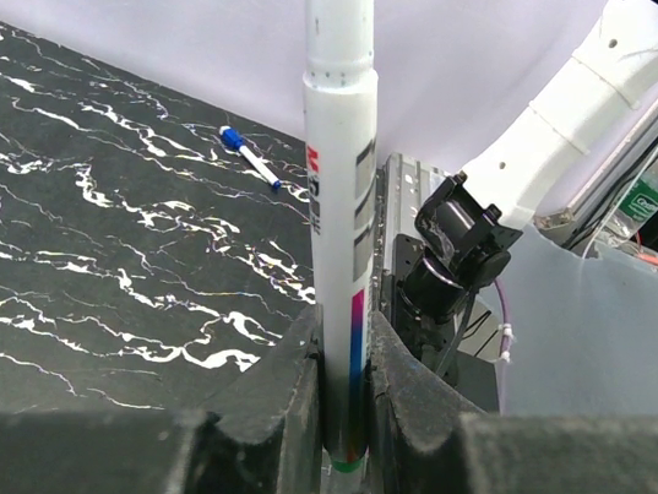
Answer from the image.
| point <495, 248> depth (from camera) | 46.1 cm |
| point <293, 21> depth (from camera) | 67.9 cm |
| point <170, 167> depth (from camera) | 58.0 cm |
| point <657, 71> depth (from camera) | 38.3 cm |
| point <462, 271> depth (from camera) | 47.9 cm |
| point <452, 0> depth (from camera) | 64.6 cm |
